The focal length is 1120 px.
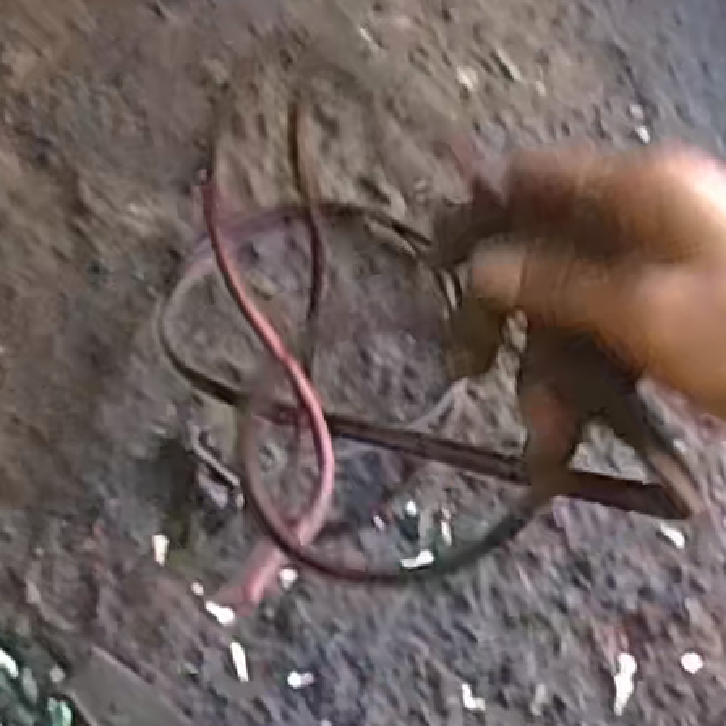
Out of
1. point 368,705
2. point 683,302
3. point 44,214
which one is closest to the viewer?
point 683,302

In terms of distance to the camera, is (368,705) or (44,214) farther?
(44,214)

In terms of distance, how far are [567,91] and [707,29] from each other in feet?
0.405

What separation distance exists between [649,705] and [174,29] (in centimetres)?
58.1

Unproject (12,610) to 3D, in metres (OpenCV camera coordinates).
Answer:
(-0.226, 0.159, 0.713)

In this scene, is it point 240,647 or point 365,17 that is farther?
point 365,17

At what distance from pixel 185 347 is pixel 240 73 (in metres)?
0.221

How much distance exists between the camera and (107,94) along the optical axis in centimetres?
81.8

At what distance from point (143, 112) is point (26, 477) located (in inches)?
11.09

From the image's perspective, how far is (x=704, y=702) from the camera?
0.737m

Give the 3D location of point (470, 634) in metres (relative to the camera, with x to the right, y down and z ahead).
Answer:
(0.069, 0.175, 0.738)

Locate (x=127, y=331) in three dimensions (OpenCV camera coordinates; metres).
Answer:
(-0.165, -0.022, 0.768)

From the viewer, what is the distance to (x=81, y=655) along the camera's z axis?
0.704 m

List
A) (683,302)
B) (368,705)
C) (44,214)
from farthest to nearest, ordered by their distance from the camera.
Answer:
(44,214) > (368,705) > (683,302)

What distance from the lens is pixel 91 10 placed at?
0.834 meters

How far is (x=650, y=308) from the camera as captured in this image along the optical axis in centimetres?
30.3

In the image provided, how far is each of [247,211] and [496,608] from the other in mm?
321

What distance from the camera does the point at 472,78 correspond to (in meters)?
0.851

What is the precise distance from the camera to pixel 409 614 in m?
0.736

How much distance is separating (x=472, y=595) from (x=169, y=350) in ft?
0.855

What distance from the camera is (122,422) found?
75.1cm

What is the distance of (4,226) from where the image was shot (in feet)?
2.568

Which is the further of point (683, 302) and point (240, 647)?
point (240, 647)
